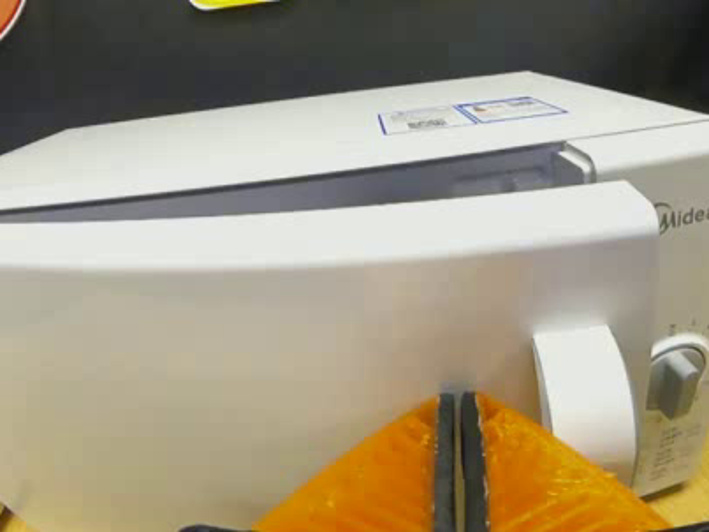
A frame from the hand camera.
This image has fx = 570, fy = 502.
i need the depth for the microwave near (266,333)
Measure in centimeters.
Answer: 14.4 cm.
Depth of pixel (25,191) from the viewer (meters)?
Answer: 0.196 m.
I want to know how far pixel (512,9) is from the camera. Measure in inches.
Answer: 19.5 in.
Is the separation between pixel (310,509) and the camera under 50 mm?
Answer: No.
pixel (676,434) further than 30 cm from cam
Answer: No.
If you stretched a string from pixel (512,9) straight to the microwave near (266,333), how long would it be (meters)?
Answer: 0.504 m.
